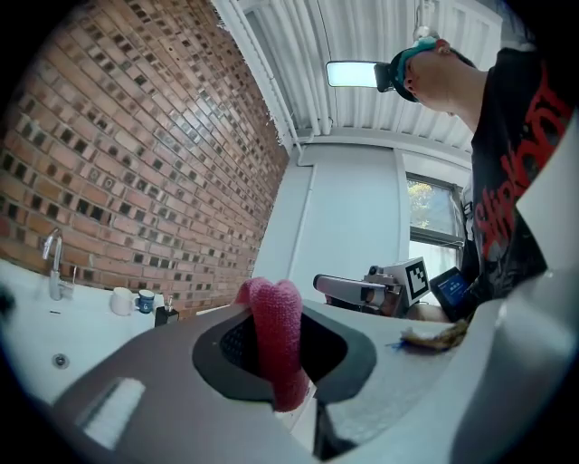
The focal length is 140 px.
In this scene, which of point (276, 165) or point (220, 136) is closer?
point (220, 136)

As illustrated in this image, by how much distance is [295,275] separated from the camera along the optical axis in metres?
1.234

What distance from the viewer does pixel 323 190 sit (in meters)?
1.452

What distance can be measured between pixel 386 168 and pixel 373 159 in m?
0.194

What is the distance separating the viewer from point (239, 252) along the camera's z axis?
3.736 ft

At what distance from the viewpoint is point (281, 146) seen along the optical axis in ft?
4.962

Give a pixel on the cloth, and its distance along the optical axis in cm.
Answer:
(274, 337), 7.0 cm

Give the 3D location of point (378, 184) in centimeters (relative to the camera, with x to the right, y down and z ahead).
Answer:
(93.8, -49.4, 129.7)

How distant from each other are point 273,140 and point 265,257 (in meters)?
1.263

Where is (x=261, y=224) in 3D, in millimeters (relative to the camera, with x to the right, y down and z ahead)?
(-315, -60, 1411)

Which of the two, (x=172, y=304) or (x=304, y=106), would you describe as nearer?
(x=172, y=304)

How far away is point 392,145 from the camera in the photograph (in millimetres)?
1303

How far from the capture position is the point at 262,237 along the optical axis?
1.470 metres

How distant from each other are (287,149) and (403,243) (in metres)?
1.718

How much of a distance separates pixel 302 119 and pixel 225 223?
69.39 inches

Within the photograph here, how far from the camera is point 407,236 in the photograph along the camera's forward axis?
3.352 ft

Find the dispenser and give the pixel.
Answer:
(166,315)

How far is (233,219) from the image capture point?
3.359ft

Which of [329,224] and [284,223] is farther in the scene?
[284,223]
